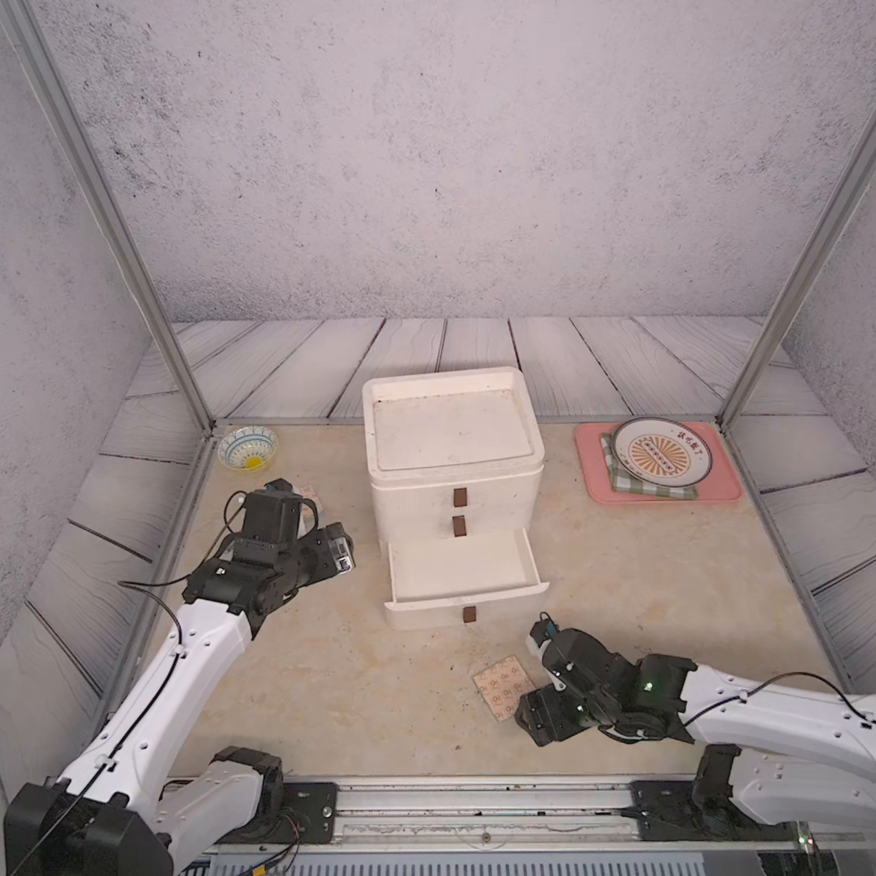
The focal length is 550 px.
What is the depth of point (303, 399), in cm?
124.2
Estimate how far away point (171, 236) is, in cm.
95.8
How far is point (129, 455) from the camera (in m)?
0.984
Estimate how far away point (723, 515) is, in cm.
107.5
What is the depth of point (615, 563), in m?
1.005
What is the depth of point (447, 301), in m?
1.059
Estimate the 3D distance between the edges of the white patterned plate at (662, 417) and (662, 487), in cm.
17.0
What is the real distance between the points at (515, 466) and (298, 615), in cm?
45.2
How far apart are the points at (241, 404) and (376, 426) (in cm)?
49.8
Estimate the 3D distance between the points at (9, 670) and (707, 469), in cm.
119.2
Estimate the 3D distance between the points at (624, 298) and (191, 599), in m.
0.910
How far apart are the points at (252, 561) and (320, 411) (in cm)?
69.7
